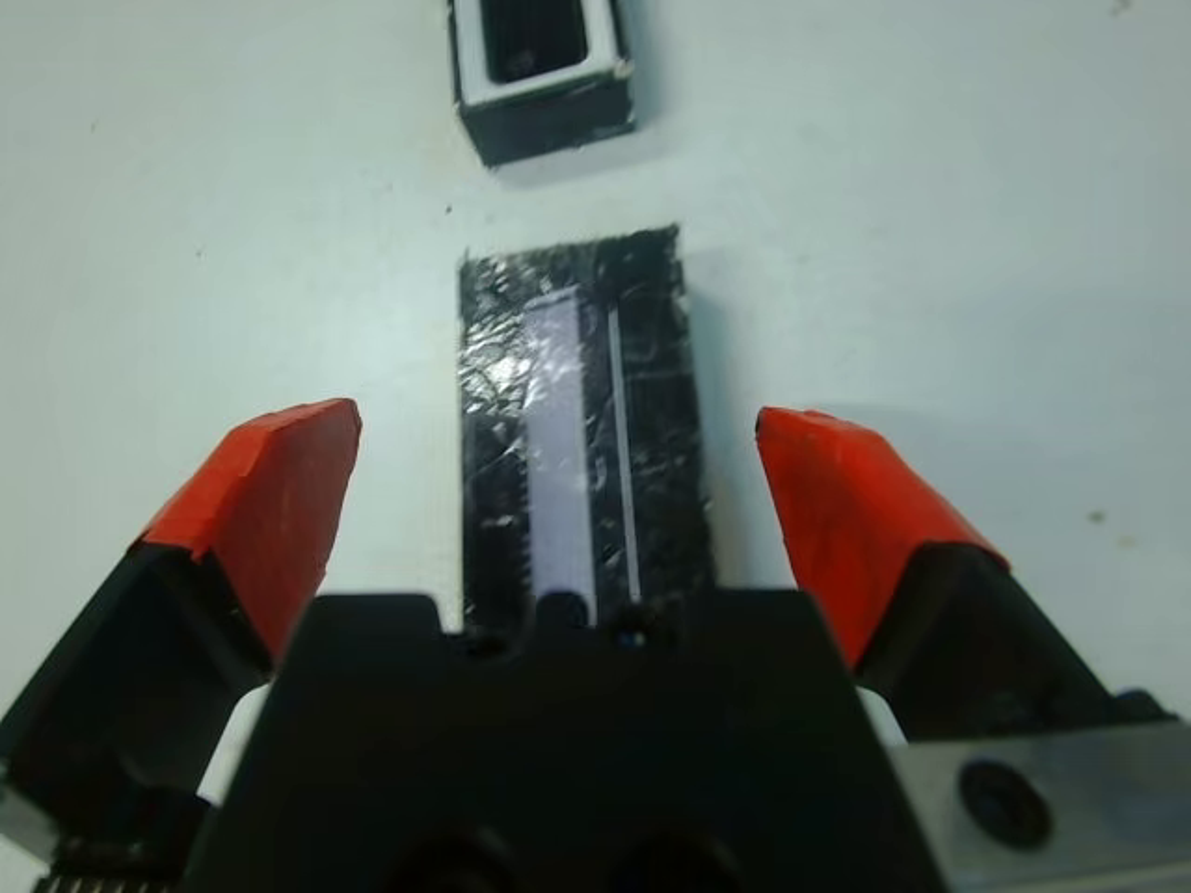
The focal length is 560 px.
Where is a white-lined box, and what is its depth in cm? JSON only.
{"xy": [538, 66], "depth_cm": 15.4}
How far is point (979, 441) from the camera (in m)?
0.13
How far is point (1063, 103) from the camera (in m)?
0.14
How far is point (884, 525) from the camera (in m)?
0.08
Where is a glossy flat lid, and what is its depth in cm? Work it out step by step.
Pixel: (579, 417)
Opposite edges: (462, 443), (697, 418)
Apparent size = √((697 − 462)² + (443 − 418)²) = 236 px
Actual size ≈ 5.4 cm
Distance = focal length × actual size / apparent size = 560 × 5.4 / 236 = 12.8 cm
